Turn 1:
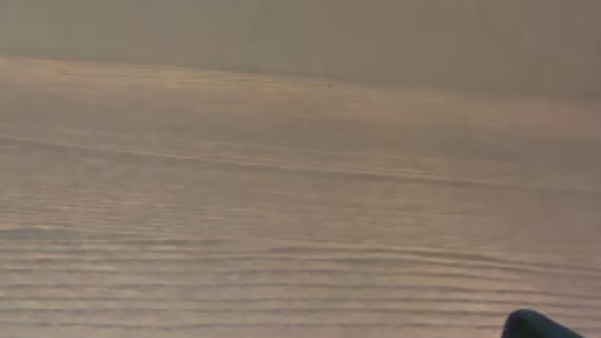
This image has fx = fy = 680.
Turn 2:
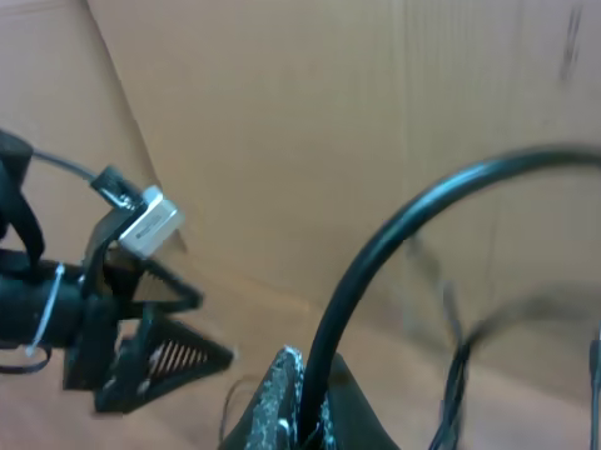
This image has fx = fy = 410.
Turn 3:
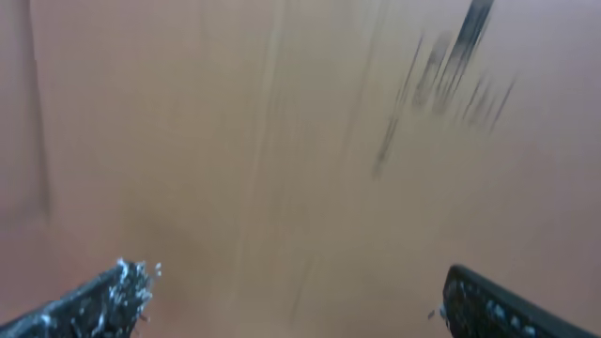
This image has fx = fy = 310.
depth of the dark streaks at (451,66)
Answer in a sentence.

It's 32.9 centimetres away.

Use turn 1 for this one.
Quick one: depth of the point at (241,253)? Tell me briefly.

About 41.1 centimetres.

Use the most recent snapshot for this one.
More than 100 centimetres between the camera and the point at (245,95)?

no

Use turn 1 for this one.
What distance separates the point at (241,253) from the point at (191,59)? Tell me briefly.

About 27.0 centimetres.

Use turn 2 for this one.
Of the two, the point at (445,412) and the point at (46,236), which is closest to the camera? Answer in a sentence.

That would be the point at (445,412).

